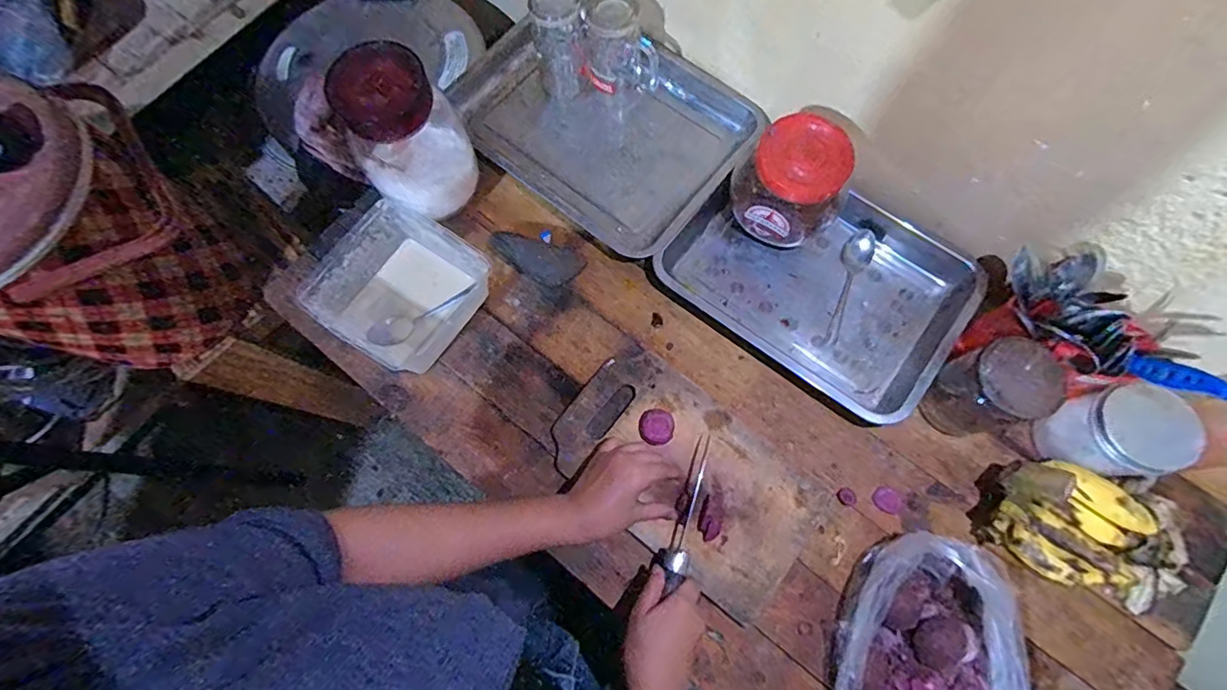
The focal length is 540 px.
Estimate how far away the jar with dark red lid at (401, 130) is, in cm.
64.1
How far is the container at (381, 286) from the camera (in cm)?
66.1
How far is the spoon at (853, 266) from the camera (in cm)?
67.2
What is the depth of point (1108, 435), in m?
0.531
